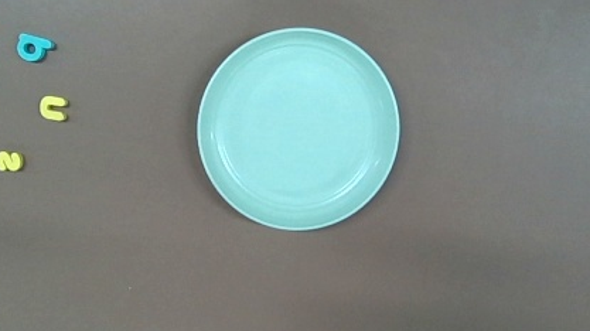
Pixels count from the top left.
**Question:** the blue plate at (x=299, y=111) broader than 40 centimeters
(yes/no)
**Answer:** no

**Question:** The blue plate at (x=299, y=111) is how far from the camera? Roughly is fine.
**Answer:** about 55 centimeters

